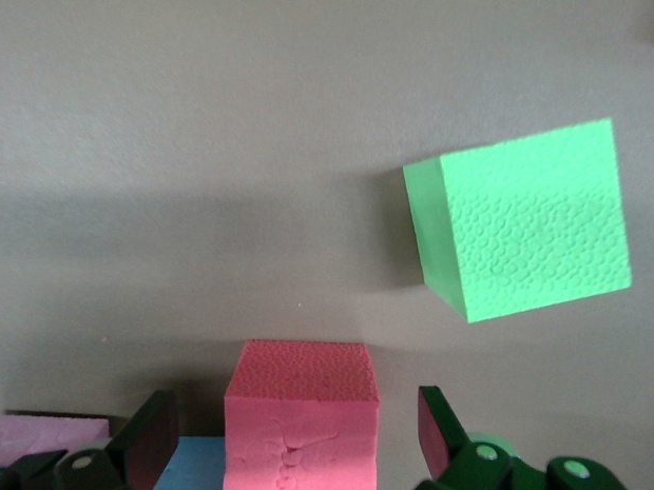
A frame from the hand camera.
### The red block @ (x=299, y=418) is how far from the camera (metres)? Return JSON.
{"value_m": 0.146}

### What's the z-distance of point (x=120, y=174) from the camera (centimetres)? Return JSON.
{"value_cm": 19.5}

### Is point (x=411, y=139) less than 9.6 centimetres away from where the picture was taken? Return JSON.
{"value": false}

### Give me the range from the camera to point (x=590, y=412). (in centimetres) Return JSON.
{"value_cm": 21.6}

